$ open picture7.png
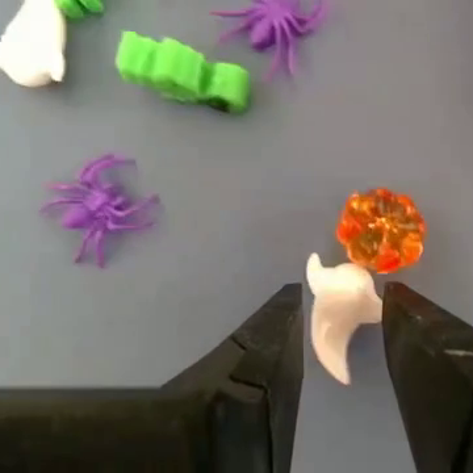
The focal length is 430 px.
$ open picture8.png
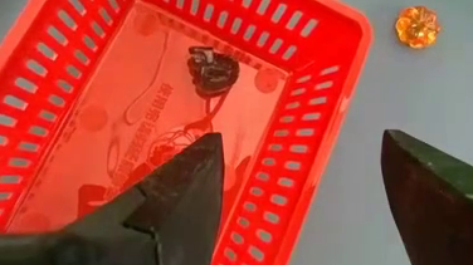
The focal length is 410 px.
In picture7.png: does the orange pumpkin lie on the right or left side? right
